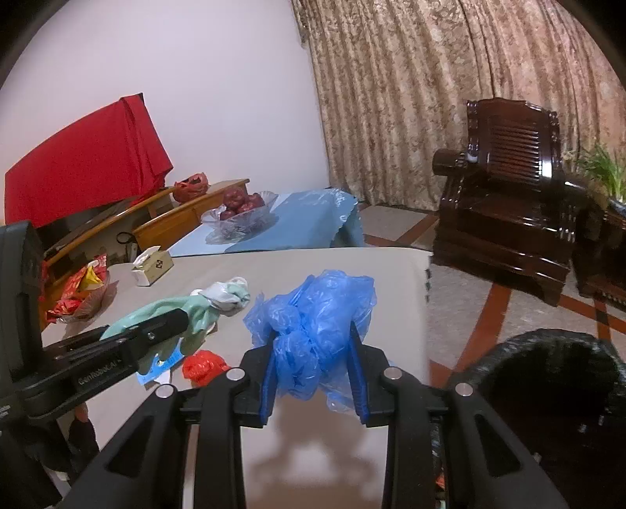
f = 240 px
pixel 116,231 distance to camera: 122 centimeters.
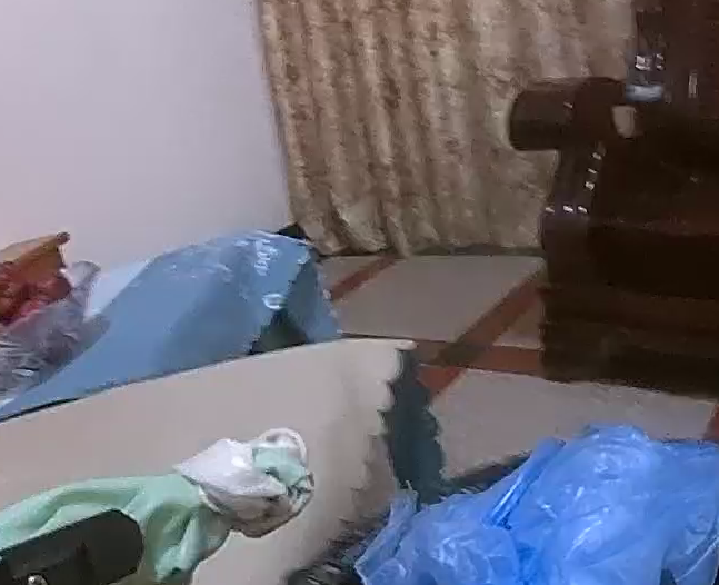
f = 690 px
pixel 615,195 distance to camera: 133 centimeters.
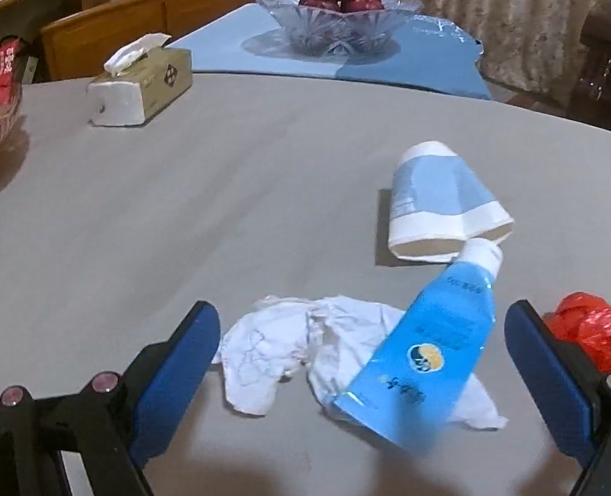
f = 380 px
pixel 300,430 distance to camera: 16 centimeters.
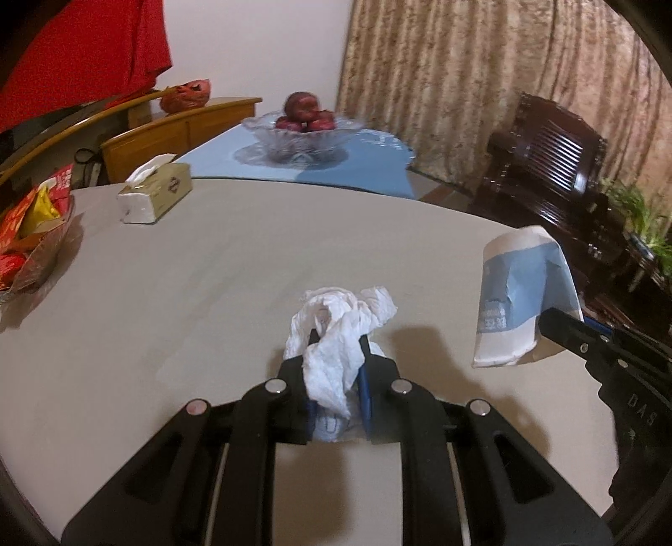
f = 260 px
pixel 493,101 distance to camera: 131 centimeters.
